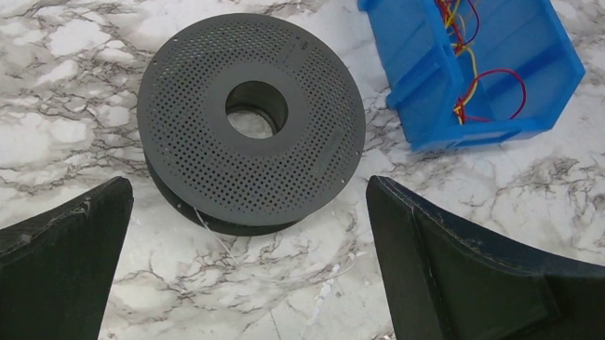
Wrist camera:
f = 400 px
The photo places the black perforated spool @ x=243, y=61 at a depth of 0.362 metres.
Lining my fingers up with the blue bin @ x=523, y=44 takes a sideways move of 0.284 metres to the right.
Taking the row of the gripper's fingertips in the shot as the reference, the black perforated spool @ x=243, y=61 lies above it.
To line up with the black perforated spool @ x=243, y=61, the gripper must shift left.
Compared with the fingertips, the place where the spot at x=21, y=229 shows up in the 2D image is lower.
